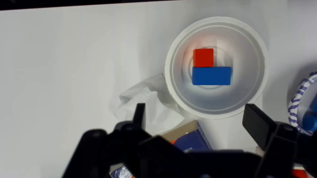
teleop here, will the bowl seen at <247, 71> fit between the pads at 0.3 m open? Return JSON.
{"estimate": true}

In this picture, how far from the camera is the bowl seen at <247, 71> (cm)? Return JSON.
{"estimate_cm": 29.9}

